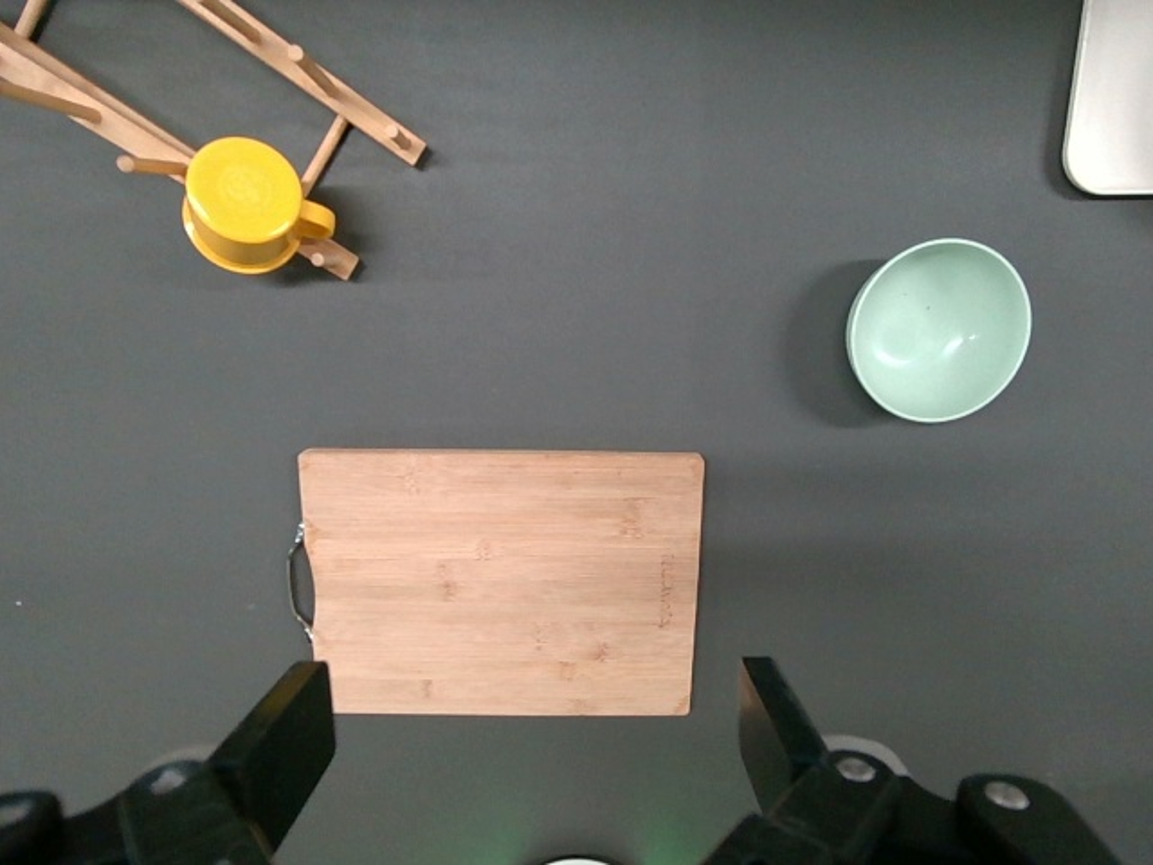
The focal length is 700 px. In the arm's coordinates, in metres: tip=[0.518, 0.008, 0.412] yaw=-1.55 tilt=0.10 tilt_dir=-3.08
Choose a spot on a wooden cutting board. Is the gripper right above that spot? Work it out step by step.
Wooden cutting board: pixel (490, 581)
Spot straight below the gripper: (567, 419)
Gap right in the picture ~ -0.069 m
Gap up in the picture ~ -0.137 m
Picture right, in the arm's axes = (cos(yaw), sin(yaw)) = (cos(-1.55), sin(-1.55)) = (0.021, -1.000)
Picture up, in the arm's axes = (-sin(yaw), cos(yaw)) = (1.000, 0.021)
Move = gap right * picture right + gap up * picture up = -0.069 * (0.021, -1.000) + (-0.137) * (1.000, 0.021) = (-0.138, 0.066) m
New position = tip + move = (0.518, 0.008) + (-0.138, 0.066) = (0.380, 0.074) m
Distance to move = sqrt((-0.138)**2 + 0.066**2) = 0.153 m
Lined up (within 0.02 m)? 0.153 >= 0.02, so no
